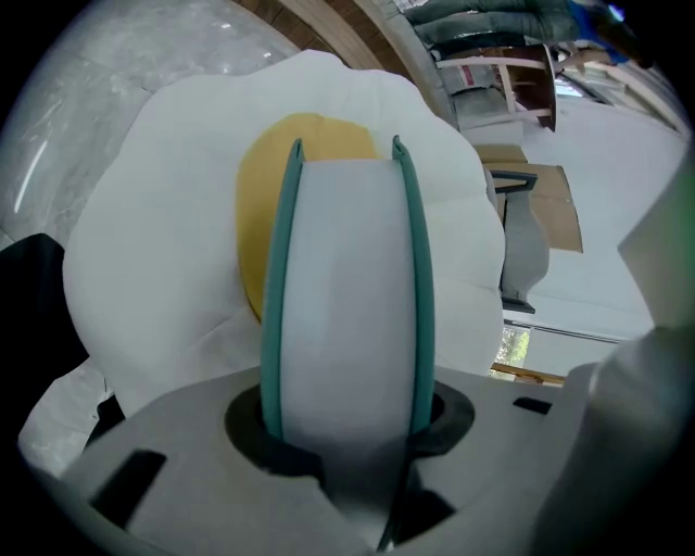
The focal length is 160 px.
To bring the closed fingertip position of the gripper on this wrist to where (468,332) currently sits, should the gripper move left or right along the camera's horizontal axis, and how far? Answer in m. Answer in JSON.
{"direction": "right", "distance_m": 0.286}

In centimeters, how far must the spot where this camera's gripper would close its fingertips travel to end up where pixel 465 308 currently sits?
35.8

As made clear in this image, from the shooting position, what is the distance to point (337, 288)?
60mm

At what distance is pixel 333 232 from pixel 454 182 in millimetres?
423

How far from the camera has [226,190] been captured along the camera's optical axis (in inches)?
5.19

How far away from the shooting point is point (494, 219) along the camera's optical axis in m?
0.326

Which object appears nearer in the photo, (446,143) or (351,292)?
(351,292)

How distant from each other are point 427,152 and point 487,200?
208 mm

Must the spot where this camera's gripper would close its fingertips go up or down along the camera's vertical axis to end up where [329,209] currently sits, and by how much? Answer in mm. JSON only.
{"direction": "up", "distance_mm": 83}

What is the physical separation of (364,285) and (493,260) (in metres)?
0.454

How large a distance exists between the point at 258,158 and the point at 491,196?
57.3 centimetres

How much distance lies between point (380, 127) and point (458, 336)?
1.598 ft

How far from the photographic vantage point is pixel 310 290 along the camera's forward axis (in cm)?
6.0

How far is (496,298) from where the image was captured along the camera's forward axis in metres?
0.336

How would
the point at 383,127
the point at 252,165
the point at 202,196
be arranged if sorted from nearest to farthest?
the point at 202,196 → the point at 252,165 → the point at 383,127

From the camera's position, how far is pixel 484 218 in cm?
32.8

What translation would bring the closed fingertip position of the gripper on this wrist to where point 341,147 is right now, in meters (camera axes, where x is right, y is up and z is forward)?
(-0.016, 0.261, 0.112)

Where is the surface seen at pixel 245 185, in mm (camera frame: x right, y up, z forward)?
(-107, 97, 145)

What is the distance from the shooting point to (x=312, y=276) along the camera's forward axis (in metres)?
0.062

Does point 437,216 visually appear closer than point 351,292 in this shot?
No

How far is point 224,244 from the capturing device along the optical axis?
0.456 ft

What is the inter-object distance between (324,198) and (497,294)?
0.493m

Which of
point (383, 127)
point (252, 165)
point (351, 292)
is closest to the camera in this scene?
point (351, 292)

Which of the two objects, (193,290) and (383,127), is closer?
(193,290)

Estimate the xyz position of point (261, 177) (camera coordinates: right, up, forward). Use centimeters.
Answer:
(-9.5, 11.0, 15.3)

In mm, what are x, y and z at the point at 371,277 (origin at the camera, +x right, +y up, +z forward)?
(9, 0, 60)

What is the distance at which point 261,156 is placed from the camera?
0.489ft
